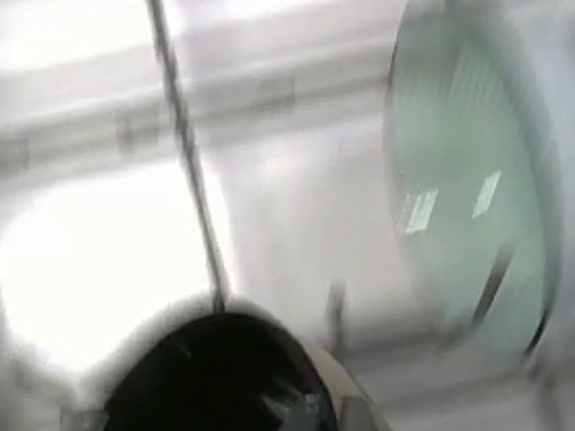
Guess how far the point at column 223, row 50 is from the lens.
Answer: 33.5 centimetres.
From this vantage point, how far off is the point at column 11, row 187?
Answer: 33.7 centimetres.
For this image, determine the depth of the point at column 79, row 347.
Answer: 33.0 centimetres.
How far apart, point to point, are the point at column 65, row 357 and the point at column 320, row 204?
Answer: 11.9 centimetres.
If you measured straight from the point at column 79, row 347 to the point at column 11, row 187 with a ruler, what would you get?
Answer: 6.9 centimetres.
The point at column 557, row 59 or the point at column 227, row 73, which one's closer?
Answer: The point at column 557, row 59.
